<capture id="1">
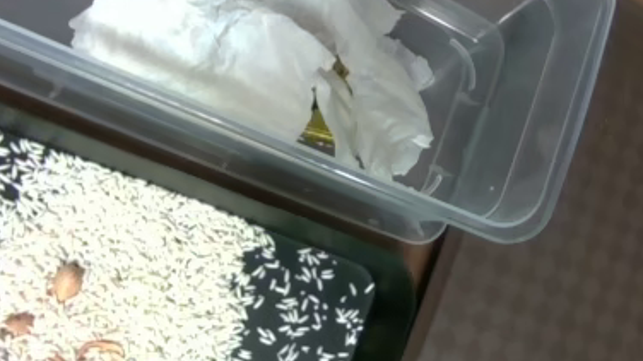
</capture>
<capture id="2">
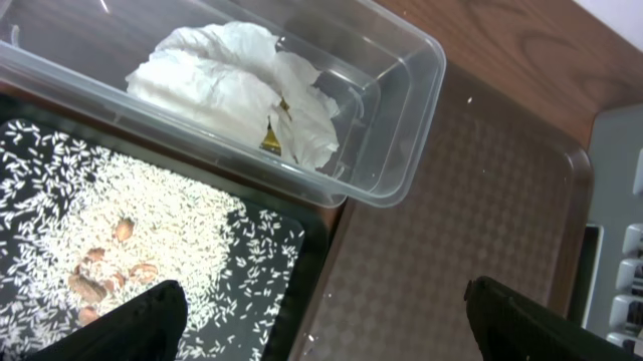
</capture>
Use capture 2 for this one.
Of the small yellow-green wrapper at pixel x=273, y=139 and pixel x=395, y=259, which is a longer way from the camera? pixel x=395, y=259
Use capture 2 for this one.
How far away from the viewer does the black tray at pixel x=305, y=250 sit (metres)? 0.299 m
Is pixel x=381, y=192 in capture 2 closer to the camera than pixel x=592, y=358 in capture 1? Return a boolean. true
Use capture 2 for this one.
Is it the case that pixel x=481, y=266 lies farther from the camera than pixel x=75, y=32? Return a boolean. true
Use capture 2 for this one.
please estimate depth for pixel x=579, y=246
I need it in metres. 0.407 m
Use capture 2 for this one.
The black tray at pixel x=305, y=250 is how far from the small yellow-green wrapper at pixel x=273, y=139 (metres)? 0.109 m
